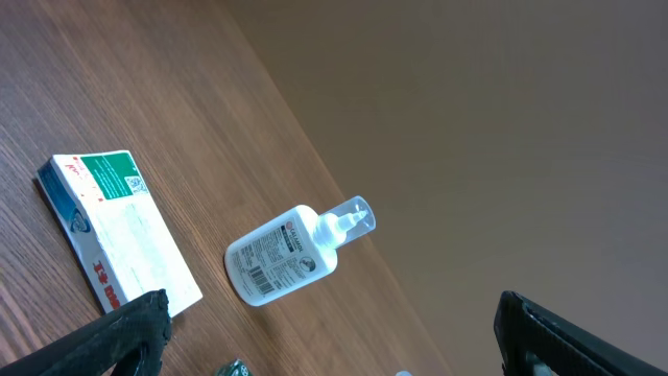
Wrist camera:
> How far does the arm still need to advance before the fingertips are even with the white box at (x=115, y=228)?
10.6 centimeters
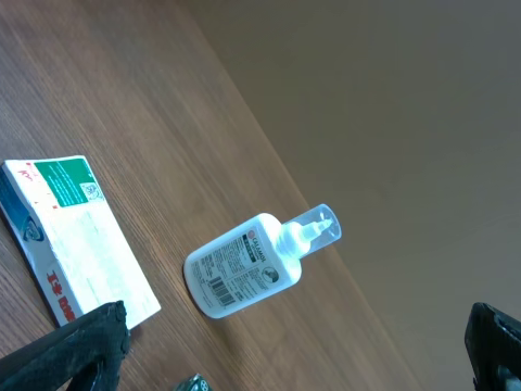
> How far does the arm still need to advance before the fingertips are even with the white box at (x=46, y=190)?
11.8 centimeters
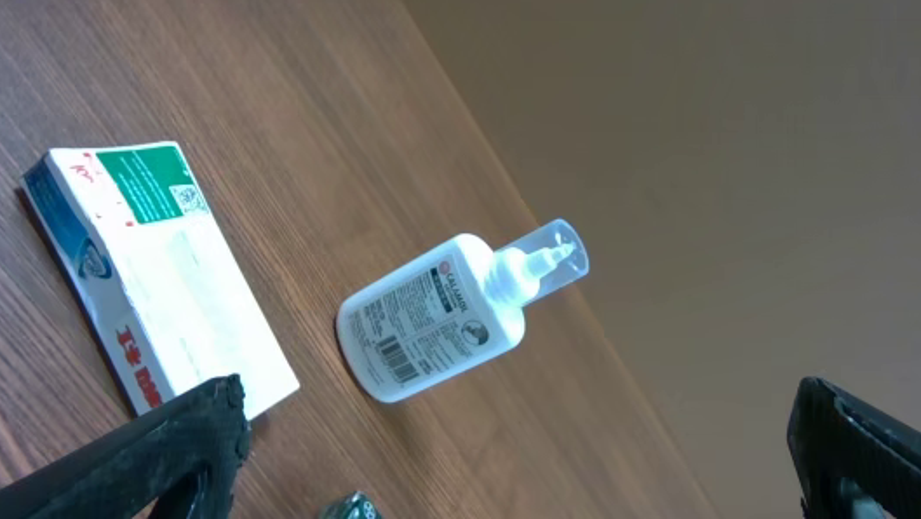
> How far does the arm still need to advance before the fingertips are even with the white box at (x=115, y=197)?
11.8 centimeters
